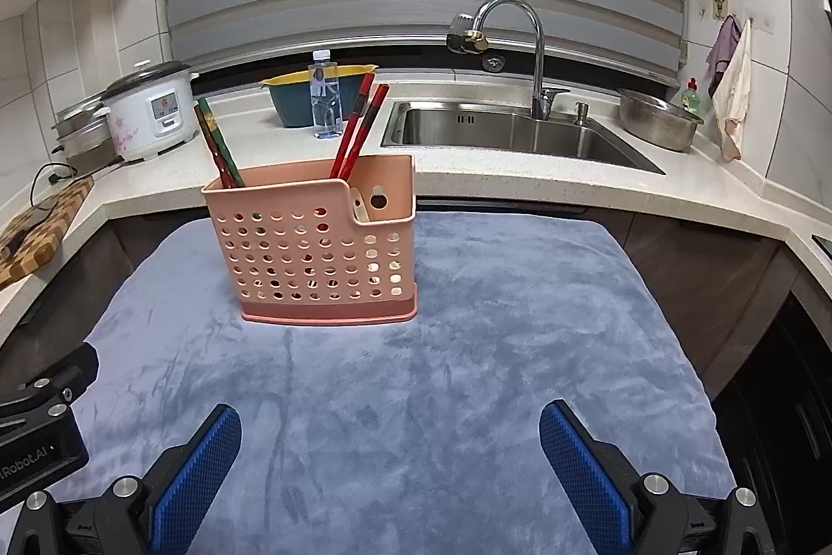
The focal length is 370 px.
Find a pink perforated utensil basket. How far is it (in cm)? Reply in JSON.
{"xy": [300, 257], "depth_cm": 31.2}
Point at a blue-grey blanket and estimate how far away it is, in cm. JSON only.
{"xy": [390, 525], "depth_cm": 21.0}
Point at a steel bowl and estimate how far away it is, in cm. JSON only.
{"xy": [656, 121], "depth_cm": 68.0}
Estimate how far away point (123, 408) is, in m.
0.275
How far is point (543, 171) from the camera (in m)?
0.520
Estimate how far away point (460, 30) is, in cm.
63.3
